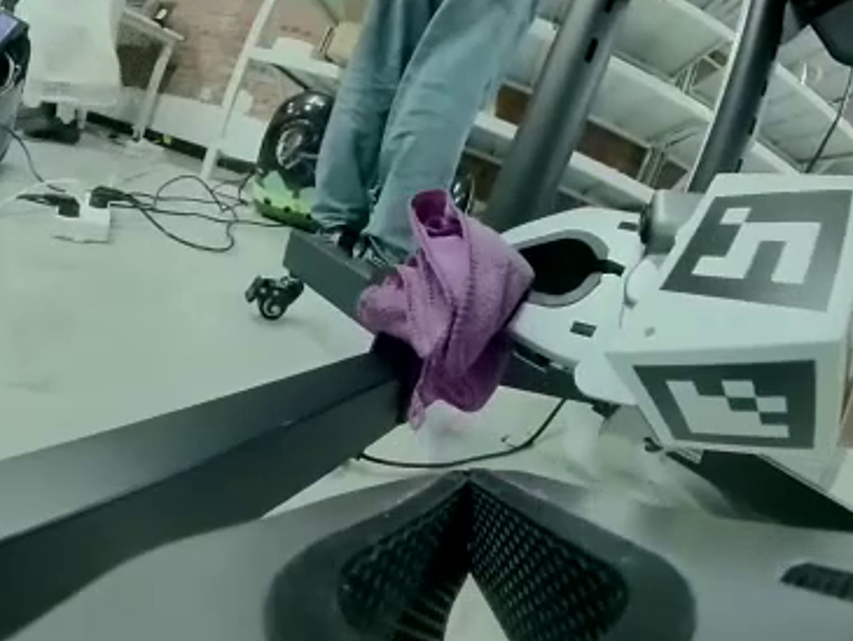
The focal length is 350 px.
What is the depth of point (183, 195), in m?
0.89
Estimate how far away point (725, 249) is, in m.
0.10
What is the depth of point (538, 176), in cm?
25.8
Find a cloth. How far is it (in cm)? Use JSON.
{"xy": [449, 298], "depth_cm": 15.4}
